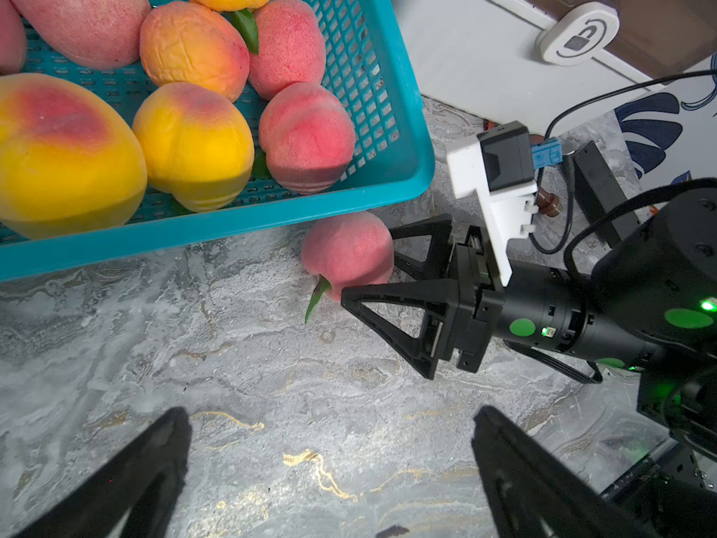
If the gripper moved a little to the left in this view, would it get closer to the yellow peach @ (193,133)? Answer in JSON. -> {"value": "yes"}
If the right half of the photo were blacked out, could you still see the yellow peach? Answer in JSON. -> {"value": "yes"}
